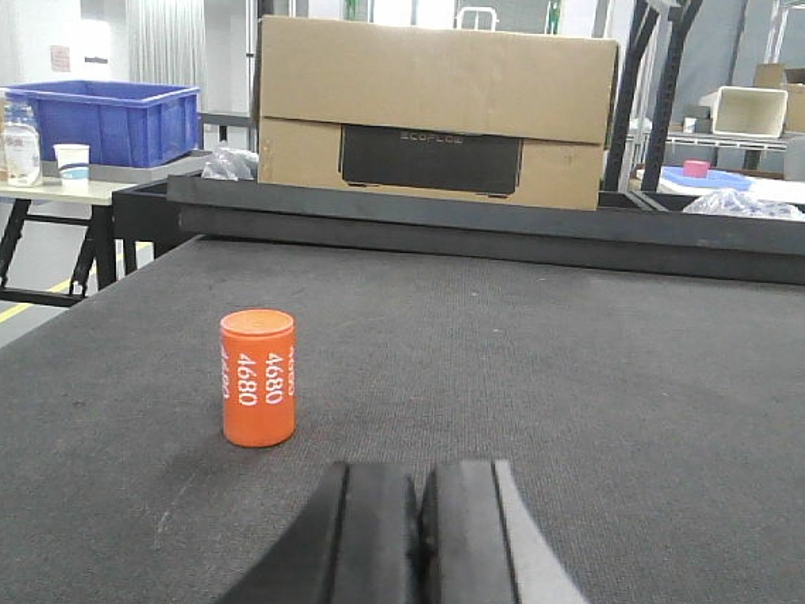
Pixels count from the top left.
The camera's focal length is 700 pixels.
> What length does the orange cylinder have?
Roughly 85mm.
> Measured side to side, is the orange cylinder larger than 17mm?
Yes.
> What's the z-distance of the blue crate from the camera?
Roughly 1422mm.
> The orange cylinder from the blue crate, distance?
Roughly 1212mm.
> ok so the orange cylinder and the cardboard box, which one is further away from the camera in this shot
The cardboard box.
